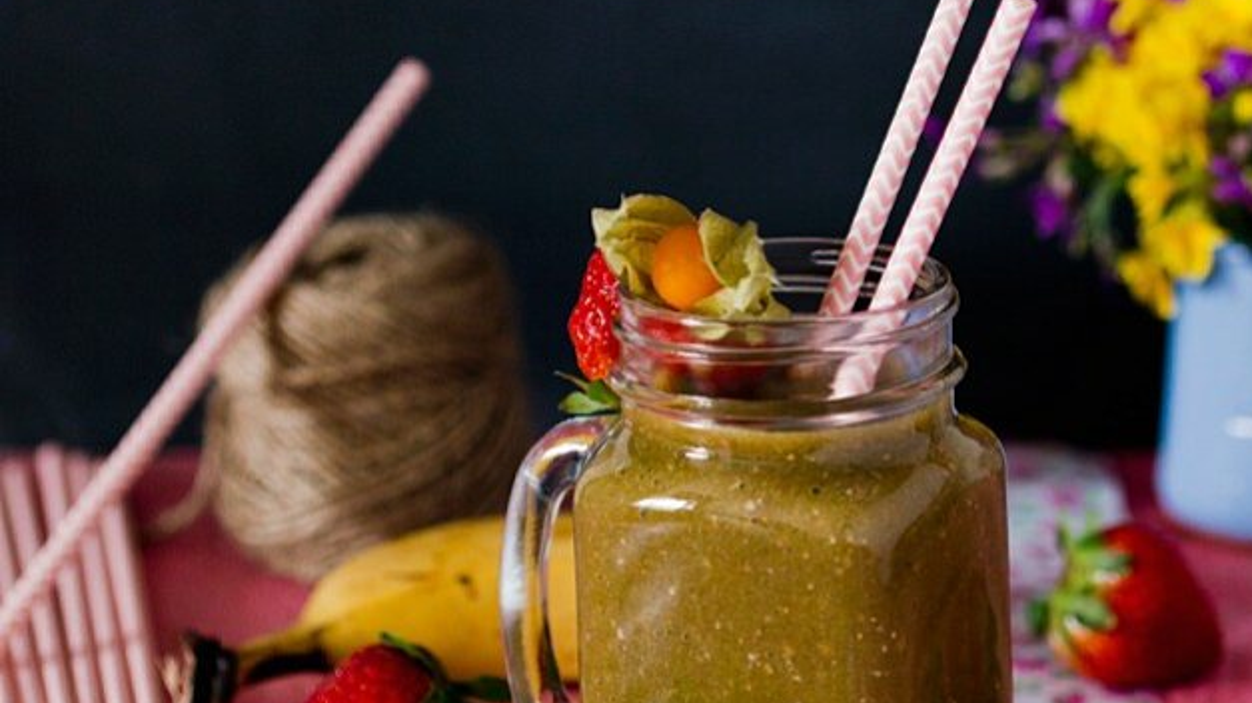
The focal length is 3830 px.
Question: Measured side to side, is the ball of twine larger than 21 centimetres? Reply YES or NO.
Answer: NO.

Question: To pick up the banana, how wide is it across?
Answer: Around 3.6 centimetres.

Question: Estimate the distance from the camera to the glass mason jar mug.
Answer: Around 75.0 centimetres.

